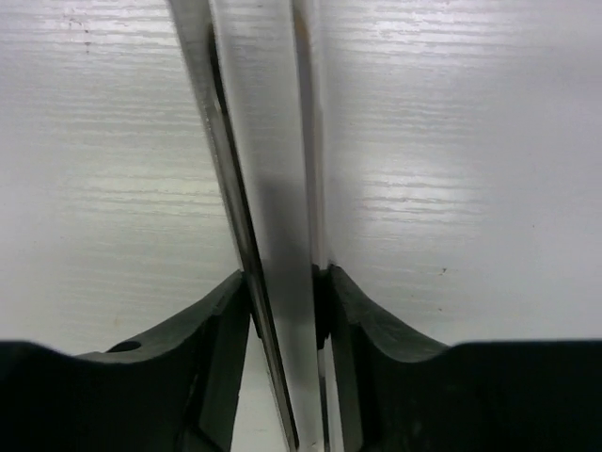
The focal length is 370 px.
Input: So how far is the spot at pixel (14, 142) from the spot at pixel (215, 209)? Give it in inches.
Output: 2.9 inches
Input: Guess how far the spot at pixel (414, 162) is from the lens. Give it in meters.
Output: 0.131 meters
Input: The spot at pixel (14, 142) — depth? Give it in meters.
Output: 0.130 meters
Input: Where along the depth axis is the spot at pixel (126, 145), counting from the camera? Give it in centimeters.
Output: 13.0 centimeters
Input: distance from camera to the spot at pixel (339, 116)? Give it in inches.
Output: 4.9 inches
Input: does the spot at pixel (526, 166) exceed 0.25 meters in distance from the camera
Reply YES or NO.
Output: NO
